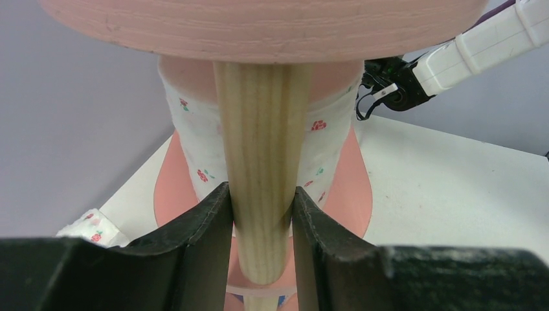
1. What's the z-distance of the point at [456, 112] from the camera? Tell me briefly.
I'd estimate 57.4 cm.
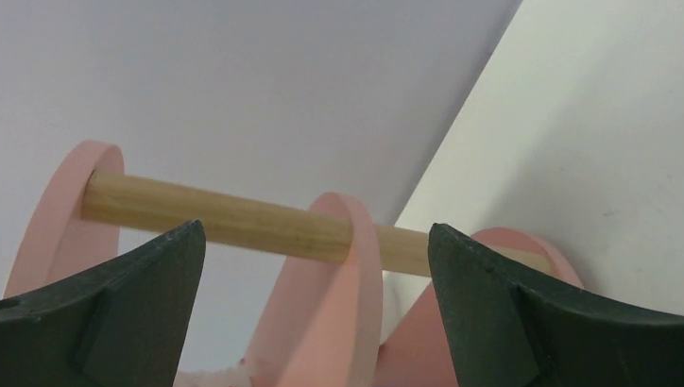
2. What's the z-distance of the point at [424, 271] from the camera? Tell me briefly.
I'd estimate 28.0 cm.
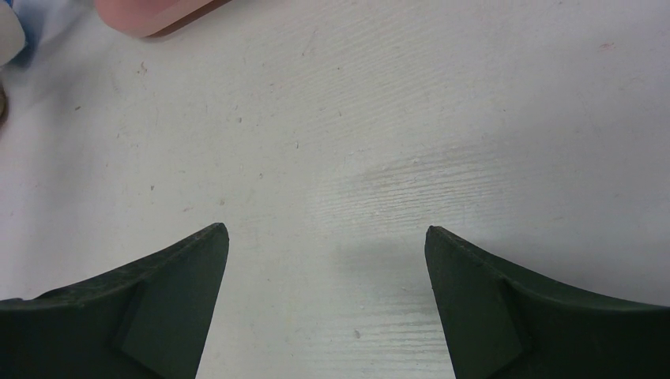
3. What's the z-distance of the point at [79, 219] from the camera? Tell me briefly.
I'd estimate 37.9 cm.
